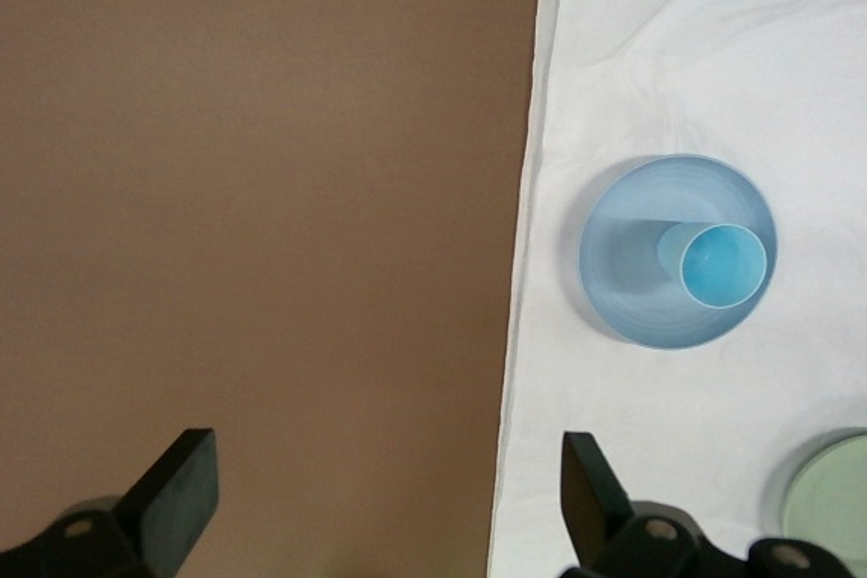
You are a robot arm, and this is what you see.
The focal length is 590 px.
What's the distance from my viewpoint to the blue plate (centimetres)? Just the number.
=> 58.7
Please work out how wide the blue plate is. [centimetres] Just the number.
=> 19.8
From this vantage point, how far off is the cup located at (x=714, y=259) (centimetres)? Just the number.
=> 55.2
